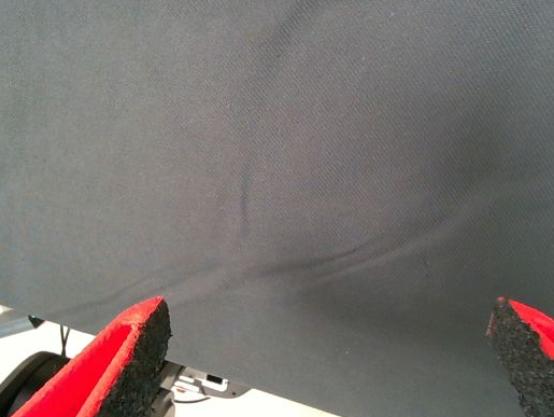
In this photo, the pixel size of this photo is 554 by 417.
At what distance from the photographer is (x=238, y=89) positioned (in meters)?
0.149

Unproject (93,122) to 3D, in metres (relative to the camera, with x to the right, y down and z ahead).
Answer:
(-0.072, -0.034, 0.164)

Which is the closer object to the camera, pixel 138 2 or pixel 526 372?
pixel 526 372

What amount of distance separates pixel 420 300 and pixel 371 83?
8.6cm

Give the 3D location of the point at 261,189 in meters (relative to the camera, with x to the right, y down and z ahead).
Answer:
(-0.006, -0.007, 0.161)

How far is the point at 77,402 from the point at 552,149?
15.2 centimetres

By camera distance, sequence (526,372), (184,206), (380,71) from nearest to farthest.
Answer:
(526,372)
(380,71)
(184,206)

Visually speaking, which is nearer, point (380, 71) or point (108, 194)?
point (380, 71)

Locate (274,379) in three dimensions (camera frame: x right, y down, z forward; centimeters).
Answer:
(-0.1, 8.0, 19.1)

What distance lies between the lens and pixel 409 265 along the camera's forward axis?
0.160m

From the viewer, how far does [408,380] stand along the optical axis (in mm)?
178

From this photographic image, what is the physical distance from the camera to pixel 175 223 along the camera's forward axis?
17.3 centimetres

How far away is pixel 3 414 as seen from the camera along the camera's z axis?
18.20 inches

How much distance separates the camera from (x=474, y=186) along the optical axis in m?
0.145

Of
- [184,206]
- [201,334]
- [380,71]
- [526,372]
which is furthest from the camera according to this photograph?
[201,334]

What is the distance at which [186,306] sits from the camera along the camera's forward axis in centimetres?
18.6

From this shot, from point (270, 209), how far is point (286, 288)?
0.035 metres

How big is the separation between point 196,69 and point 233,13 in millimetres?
23

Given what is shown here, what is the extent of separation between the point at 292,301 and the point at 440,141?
87mm

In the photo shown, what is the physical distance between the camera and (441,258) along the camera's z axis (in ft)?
0.512

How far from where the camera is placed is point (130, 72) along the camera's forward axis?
0.155m

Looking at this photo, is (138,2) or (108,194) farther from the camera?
(108,194)
